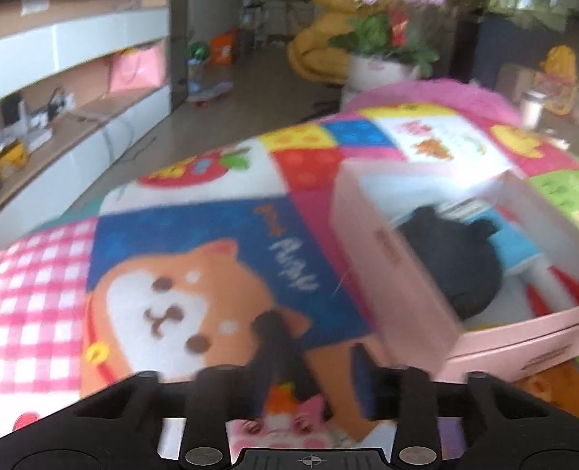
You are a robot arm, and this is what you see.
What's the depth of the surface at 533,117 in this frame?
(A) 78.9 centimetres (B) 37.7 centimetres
(A) 78.9 centimetres
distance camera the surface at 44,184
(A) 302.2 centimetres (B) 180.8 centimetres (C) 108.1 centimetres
(C) 108.1 centimetres
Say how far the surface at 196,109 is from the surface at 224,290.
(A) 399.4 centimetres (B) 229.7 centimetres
(B) 229.7 centimetres
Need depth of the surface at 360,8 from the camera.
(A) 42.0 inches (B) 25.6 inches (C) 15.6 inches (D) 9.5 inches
(A) 42.0 inches
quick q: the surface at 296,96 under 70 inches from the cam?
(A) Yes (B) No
(B) No
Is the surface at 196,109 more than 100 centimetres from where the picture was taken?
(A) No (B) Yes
(B) Yes
